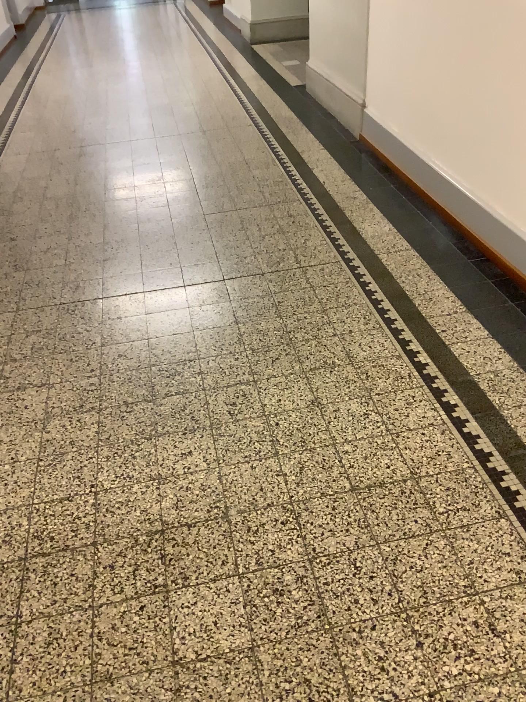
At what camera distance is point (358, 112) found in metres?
4.48

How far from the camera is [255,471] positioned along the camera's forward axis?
194cm

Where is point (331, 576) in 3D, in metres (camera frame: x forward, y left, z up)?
(1.61, -0.19, -0.64)

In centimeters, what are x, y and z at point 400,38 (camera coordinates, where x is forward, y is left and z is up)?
(354, -84, 185)

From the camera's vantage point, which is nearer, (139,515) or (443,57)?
(139,515)

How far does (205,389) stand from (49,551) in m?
0.81

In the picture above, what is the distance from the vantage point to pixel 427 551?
1649 millimetres

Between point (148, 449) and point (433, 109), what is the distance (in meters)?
2.47

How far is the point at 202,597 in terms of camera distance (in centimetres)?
158

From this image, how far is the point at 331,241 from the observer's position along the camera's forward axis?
3207 mm

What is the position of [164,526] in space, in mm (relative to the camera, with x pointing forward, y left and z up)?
(1776, 296, -556)

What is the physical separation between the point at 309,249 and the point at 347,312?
634 mm

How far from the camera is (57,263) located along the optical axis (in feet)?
10.4

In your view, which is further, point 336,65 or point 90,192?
point 336,65

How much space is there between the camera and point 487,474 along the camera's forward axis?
1.86 meters

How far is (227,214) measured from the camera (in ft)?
11.7

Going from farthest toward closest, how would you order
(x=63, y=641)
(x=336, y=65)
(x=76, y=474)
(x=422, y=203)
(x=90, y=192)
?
(x=336, y=65), (x=90, y=192), (x=422, y=203), (x=76, y=474), (x=63, y=641)

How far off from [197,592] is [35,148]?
4.28 meters

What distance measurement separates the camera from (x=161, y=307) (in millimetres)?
2764

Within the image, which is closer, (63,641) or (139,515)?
(63,641)

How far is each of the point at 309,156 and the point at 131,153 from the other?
140 centimetres

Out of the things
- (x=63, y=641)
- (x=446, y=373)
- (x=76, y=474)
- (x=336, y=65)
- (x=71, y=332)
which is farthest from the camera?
(x=336, y=65)

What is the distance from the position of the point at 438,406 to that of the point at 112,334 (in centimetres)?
142
